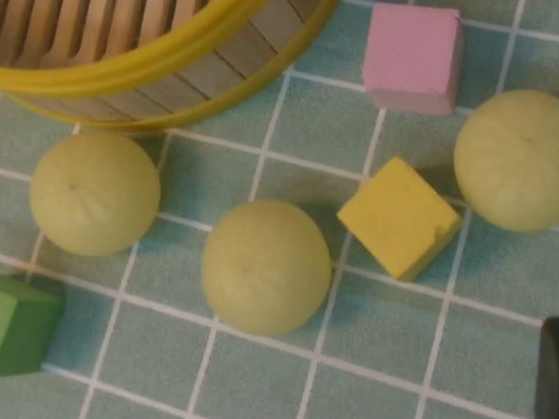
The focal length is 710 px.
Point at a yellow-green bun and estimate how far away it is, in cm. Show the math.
Location: (525, 161)
Opposite edges: (525, 90), (525, 232)
Size in pixels = 232 - 90 = 142 px
True size ≈ 5.5 cm
Distance = focal length × true size / size in pixels = 710 × 5.5 / 142 = 27.5 cm
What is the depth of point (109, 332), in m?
0.323
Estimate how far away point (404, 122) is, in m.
0.313
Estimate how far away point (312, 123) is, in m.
0.321
